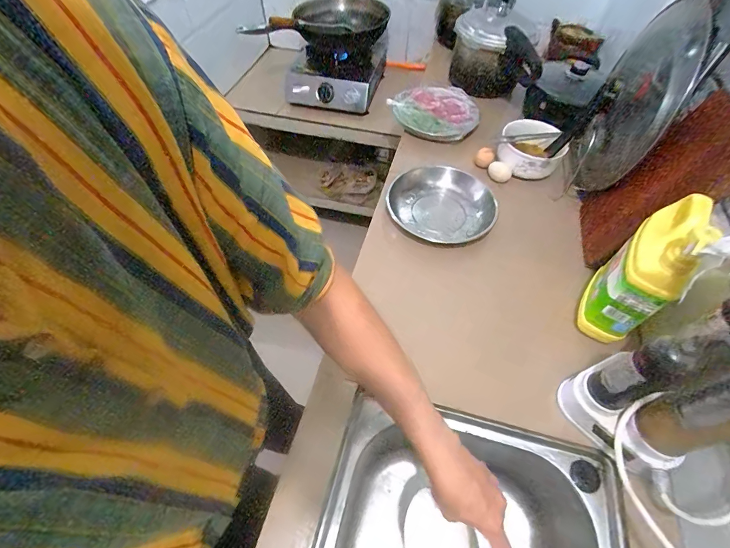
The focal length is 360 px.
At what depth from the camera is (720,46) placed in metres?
0.532

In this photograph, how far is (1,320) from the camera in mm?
151

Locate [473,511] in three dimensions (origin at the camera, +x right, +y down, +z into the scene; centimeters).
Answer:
(11.5, 25.2, 37.8)

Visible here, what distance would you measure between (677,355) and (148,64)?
52.7 cm

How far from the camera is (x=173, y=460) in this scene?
10.18 inches

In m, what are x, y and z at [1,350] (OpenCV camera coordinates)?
(-0.154, 0.033, 0.151)

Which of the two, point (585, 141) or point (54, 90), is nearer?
point (54, 90)

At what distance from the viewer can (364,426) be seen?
531mm

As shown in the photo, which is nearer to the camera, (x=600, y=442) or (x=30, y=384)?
(x=30, y=384)

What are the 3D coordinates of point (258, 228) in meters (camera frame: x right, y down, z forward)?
(-0.084, -0.036, 0.280)

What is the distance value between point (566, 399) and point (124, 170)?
0.603m

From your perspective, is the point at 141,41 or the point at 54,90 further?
the point at 141,41

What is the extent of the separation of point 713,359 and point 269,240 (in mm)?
442

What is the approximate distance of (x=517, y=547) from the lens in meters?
0.590

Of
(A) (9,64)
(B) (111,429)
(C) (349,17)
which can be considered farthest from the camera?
(C) (349,17)

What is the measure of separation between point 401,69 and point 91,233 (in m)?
1.647

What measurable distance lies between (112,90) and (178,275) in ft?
0.368

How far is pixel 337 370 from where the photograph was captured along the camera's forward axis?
54.5 cm

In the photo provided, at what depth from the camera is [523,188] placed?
83.3cm

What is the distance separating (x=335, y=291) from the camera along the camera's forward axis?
1.213 feet

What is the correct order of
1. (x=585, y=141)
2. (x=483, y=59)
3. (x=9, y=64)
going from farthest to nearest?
(x=483, y=59)
(x=585, y=141)
(x=9, y=64)

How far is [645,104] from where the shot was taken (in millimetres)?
610

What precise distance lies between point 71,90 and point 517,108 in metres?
1.085
